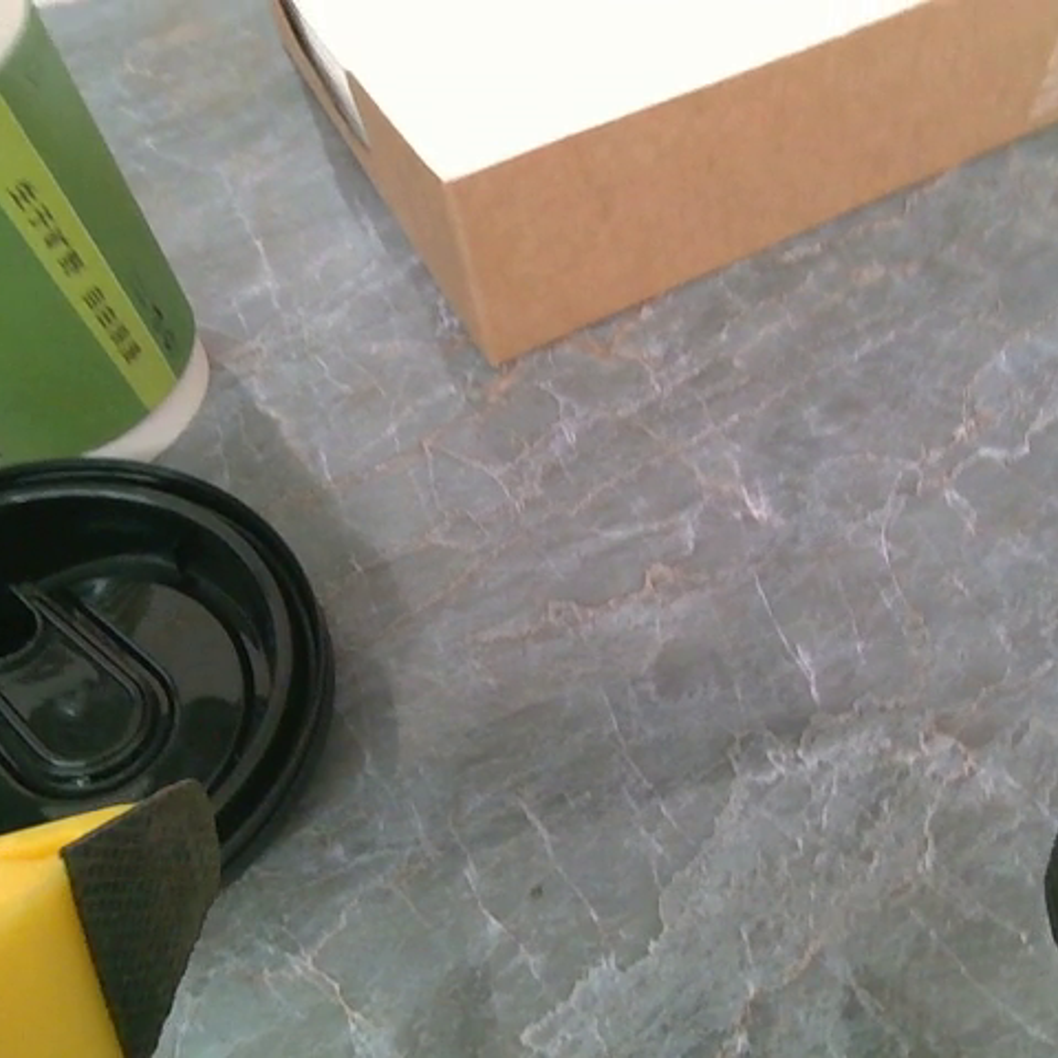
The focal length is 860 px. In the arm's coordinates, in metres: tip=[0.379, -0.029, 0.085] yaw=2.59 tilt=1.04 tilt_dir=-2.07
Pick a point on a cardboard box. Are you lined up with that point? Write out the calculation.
Cardboard box: at (741, 111)
Going straight down, the gripper lands at: (657, 941)
Gap right in the picture ≈ 0.028 m
Gap up in the picture ≈ 0.171 m
Picture right, in the arm's axes = (cos(yaw), sin(yaw)) = (cos(2.59), sin(2.59)) = (-0.852, 0.524)
Picture up, in the arm's axes = (-sin(yaw), cos(yaw)) = (-0.524, -0.852)
Move = gap right × picture right + gap up × picture up = 0.028 × (-0.852, 0.524) + 0.171 × (-0.524, -0.852) = (-0.113, -0.131) m
New position = tip + move = (0.379, -0.029) + (-0.113, -0.131) = (0.266, -0.160) m
Distance to move = √((-0.113)² + (-0.131)²) = 0.173 m
Lined up (within 0.02 m)? 0.173 ≥ 0.02, so no
